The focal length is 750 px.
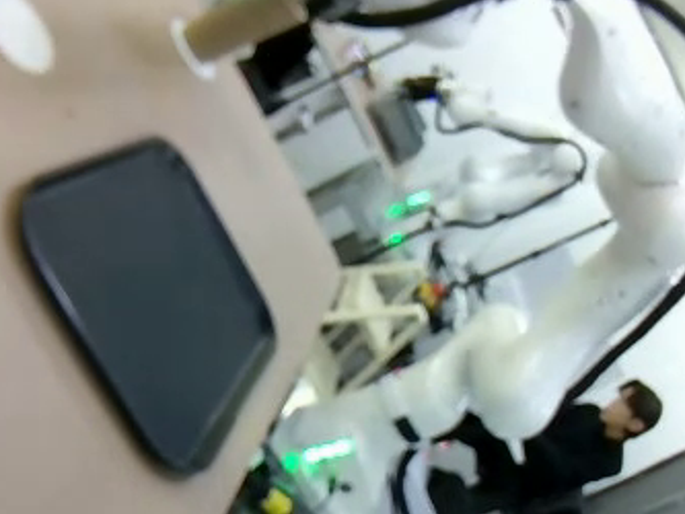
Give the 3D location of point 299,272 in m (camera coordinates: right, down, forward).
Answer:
(-0.062, 0.021, 1.071)

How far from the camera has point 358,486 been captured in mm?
1076

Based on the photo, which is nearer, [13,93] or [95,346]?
[95,346]

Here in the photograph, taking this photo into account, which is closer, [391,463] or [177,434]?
[177,434]

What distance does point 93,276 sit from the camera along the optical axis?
0.565m

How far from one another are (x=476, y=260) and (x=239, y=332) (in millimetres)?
1834

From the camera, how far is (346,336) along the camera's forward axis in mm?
2261

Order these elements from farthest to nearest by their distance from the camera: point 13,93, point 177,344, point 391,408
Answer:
point 391,408
point 177,344
point 13,93

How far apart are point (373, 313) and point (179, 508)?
58.83 inches

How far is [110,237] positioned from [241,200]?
0.361 m

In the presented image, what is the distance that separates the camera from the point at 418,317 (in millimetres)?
2040

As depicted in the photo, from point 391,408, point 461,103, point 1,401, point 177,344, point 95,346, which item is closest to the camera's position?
point 1,401

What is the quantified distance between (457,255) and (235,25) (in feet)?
5.464

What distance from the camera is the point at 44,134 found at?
588 millimetres

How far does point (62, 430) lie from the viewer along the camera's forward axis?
18.02 inches

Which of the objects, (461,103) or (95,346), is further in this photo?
(461,103)

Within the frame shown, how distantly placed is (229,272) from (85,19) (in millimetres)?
322

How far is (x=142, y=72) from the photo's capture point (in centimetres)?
83.5

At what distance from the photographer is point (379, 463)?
1.075 m

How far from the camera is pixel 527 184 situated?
2.277 metres

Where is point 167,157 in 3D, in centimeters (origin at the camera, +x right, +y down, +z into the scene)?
(-18.6, -10.9, 78.3)

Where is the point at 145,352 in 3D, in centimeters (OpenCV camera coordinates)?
(-16.0, 7.5, 58.7)

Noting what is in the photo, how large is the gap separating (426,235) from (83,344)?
201.0 centimetres
